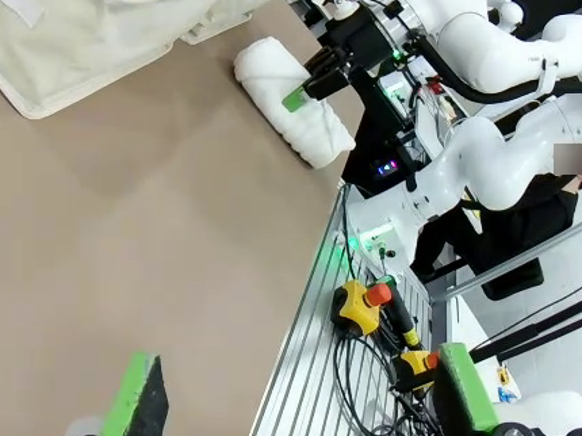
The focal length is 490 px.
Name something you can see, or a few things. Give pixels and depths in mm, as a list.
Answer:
- white towel (294,115): 692 mm

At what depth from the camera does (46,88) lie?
0.355 meters

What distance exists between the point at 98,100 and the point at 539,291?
2982 millimetres

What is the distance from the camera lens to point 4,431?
9.46 inches

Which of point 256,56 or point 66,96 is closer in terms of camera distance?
point 66,96

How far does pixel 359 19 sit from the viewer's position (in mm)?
635

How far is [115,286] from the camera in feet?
1.198

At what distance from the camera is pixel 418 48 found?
0.649m

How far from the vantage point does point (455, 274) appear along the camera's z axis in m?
3.046

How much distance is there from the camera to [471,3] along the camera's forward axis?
61.5cm

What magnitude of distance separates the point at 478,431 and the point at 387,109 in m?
1.949

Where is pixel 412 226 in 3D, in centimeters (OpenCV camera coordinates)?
(26.8, 1.9, 106.8)

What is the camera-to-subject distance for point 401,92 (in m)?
2.051

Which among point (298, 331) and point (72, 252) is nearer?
point (72, 252)

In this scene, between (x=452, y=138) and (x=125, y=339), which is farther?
(x=452, y=138)

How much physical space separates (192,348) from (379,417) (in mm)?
573

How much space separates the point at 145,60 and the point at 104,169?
7.10 inches

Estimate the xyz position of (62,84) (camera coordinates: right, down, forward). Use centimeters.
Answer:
(-18.6, -10.9, 36.2)
